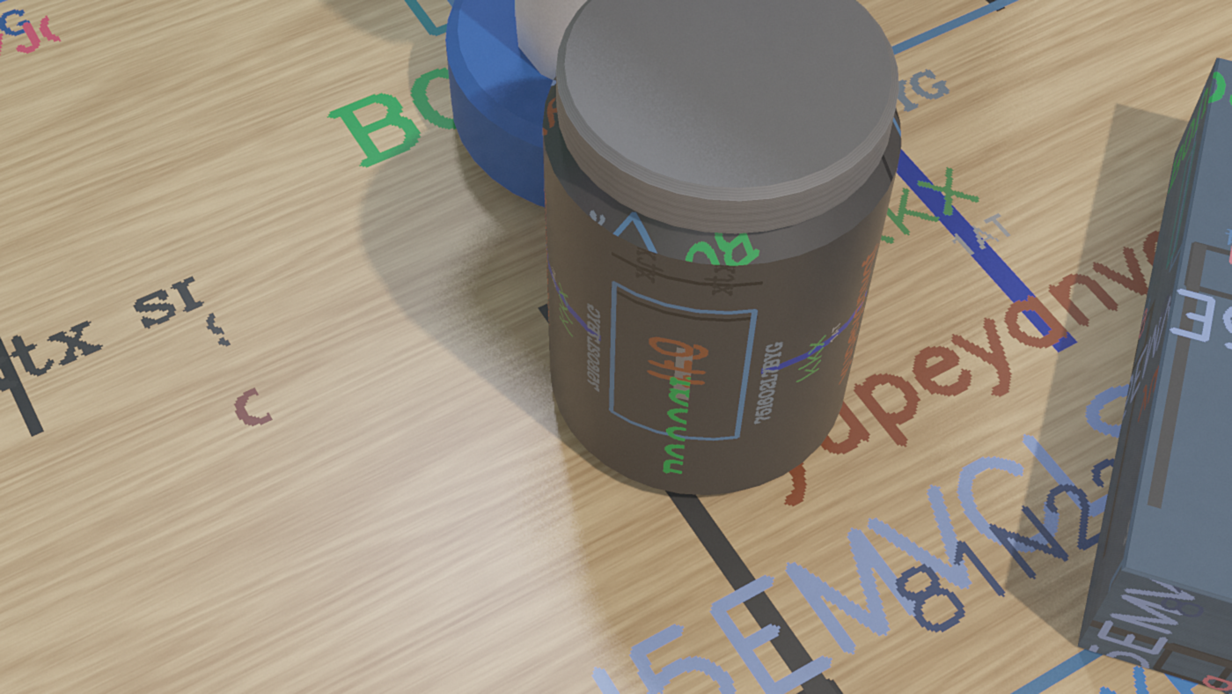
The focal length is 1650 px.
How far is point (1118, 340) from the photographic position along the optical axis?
0.488m

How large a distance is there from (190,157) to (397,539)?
0.510ft

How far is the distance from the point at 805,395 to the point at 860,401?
55 mm

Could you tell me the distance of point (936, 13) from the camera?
1.856 feet

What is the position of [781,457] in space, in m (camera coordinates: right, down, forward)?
(0.044, 0.030, 0.443)

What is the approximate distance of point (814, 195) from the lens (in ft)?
1.176

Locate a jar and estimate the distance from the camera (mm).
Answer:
(713, 229), 361 mm

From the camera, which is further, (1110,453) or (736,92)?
(1110,453)

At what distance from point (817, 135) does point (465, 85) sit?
167 mm

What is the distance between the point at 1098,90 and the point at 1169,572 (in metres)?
0.207

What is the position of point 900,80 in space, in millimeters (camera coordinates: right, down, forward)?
(94, -88, 547)

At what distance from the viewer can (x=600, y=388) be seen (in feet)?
1.395

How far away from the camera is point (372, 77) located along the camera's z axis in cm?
54.4

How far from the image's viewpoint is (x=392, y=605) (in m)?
0.435

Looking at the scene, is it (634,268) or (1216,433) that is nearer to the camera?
(634,268)

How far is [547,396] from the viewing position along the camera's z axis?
0.473 meters

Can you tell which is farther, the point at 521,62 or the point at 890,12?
the point at 890,12

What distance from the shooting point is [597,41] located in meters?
0.377
